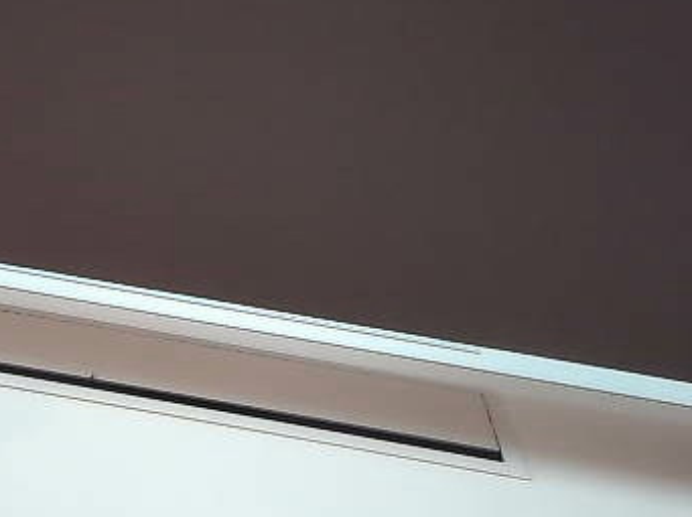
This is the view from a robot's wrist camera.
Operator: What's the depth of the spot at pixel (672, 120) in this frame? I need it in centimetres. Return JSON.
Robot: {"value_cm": 61.8}
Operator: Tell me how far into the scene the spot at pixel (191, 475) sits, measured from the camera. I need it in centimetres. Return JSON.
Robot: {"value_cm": 46.4}
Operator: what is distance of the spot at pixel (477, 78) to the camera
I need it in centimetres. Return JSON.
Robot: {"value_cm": 60.7}
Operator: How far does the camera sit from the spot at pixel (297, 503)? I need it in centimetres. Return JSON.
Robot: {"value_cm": 45.9}
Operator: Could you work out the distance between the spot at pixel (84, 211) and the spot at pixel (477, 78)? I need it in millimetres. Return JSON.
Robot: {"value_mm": 277}
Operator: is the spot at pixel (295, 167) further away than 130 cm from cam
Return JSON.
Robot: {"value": false}
